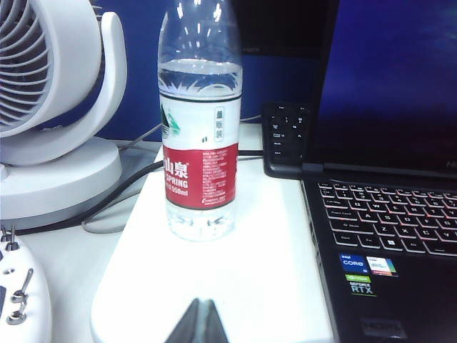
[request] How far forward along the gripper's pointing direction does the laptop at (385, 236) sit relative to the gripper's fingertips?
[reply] 15.4 cm.
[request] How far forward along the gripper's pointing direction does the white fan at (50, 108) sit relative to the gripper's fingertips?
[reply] 25.3 cm.
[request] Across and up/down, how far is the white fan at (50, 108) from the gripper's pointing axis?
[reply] 17.9 cm to the left and 2.4 cm down.
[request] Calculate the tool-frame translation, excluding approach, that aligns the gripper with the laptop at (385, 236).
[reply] 13.7 cm to the right and 10.3 cm down.
